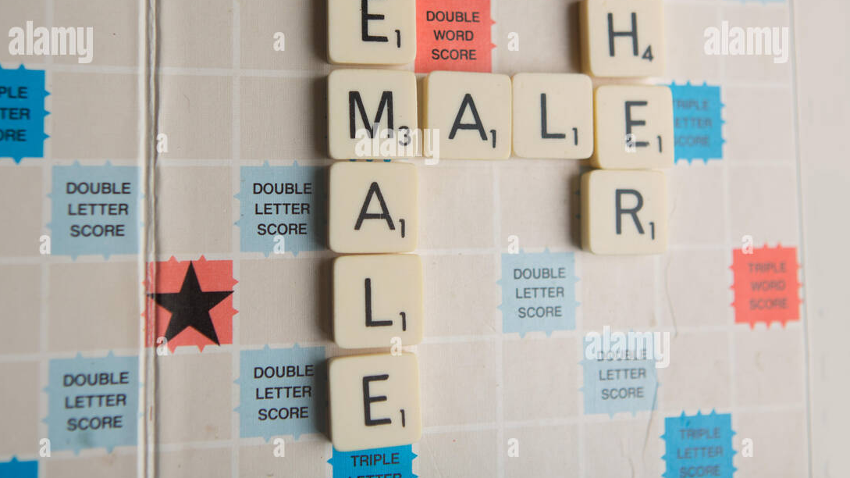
How far would I have to move to get from the scrabble tile at x=374, y=401 to point x=126, y=265 in a straight line?
roughly 5.5 cm

What's the range from the camera to the scrabble tile at x=374, y=401?
roughly 15.8 cm

Determine the distance from point x=410, y=240 to point x=51, y=436.
roughly 7.9 cm

